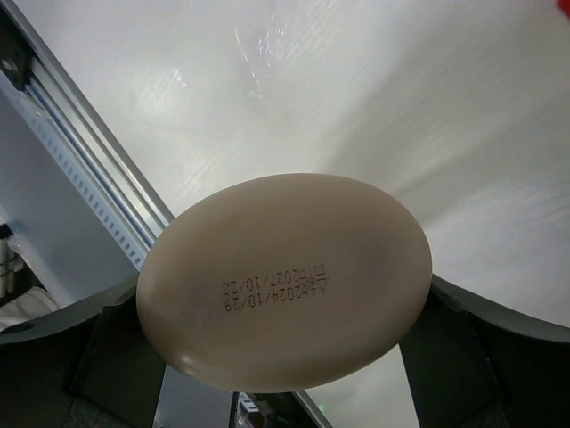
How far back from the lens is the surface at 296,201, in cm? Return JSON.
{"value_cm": 9.7}
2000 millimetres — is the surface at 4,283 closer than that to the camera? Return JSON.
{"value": true}
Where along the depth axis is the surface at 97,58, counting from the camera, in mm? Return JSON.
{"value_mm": 318}
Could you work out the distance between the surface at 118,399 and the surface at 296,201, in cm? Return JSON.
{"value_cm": 7.0}
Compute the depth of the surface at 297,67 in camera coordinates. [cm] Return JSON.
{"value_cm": 21.5}
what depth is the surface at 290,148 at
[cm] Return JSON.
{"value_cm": 24.3}
